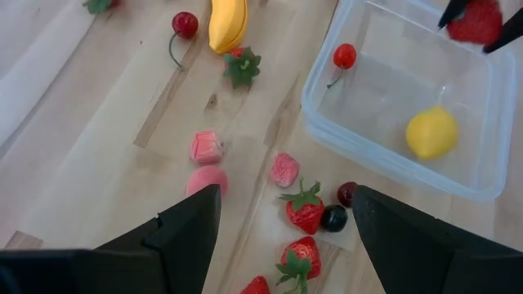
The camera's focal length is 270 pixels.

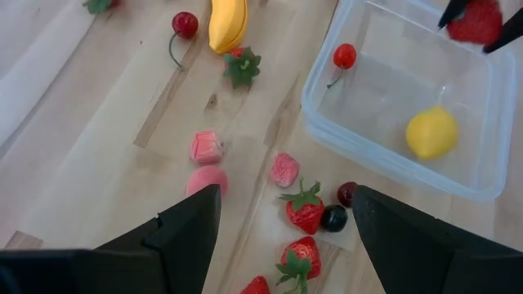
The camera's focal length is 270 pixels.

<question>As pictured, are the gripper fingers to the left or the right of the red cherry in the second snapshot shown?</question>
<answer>left</answer>
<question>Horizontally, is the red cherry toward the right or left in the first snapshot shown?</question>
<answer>right</answer>
